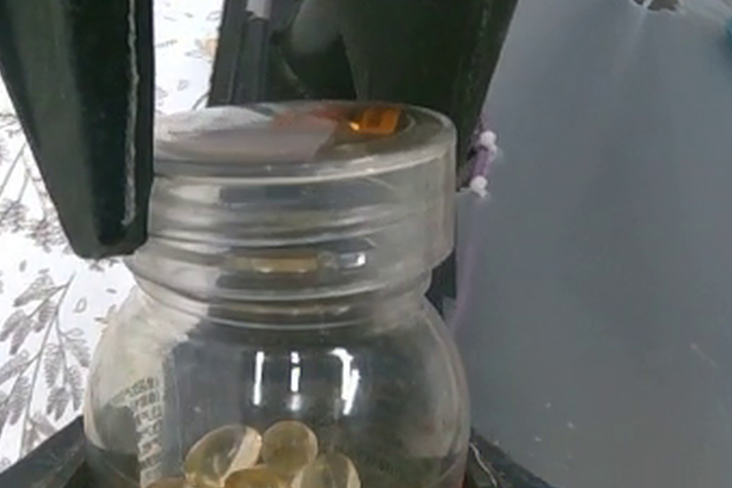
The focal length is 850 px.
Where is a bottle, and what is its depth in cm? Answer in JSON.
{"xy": [279, 402], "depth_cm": 9.3}
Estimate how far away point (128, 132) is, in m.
0.083
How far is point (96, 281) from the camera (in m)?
0.342
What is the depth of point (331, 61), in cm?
41.1
